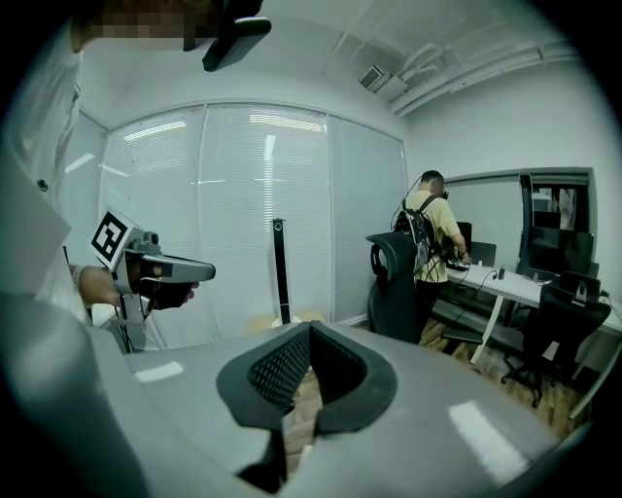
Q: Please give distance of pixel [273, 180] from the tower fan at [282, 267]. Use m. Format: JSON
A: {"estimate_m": 0.748}
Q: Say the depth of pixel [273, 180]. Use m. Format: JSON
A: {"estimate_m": 1.167}
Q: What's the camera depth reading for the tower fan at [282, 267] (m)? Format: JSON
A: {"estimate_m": 0.988}
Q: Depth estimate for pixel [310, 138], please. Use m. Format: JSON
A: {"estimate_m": 1.209}
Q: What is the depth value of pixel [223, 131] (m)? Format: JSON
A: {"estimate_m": 0.955}
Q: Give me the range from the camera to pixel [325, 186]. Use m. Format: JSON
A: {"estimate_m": 1.318}
